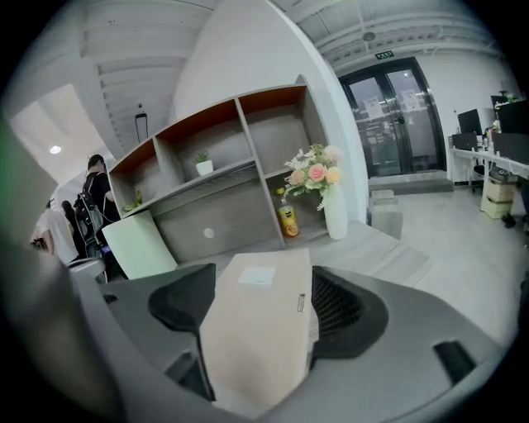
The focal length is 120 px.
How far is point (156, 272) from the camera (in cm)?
39.7
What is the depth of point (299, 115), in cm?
45.3
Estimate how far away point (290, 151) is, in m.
0.495
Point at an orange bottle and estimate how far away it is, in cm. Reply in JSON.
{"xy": [287, 218], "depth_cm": 47.4}
